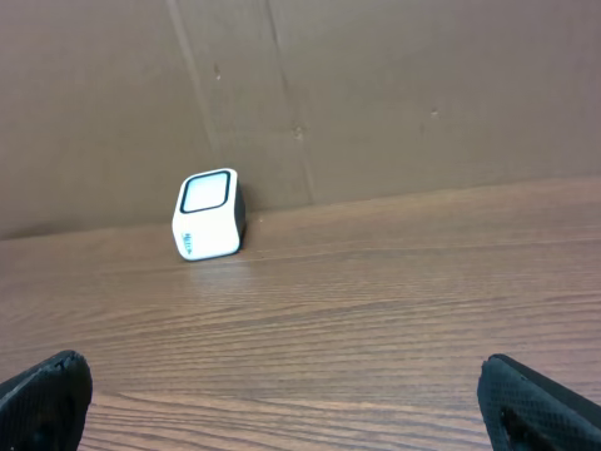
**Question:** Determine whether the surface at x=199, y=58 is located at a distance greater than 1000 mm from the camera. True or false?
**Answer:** False

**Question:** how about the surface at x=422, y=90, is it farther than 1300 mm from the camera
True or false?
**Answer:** False

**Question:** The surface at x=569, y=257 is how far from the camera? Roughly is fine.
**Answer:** ~406 mm

